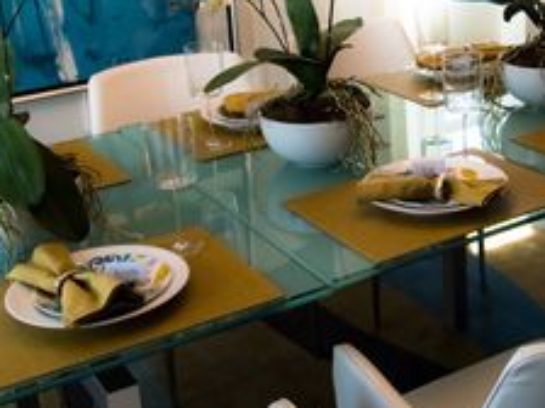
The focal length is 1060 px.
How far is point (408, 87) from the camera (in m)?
2.66
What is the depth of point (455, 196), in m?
1.81
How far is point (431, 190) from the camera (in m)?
1.84
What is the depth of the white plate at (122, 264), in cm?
159.3
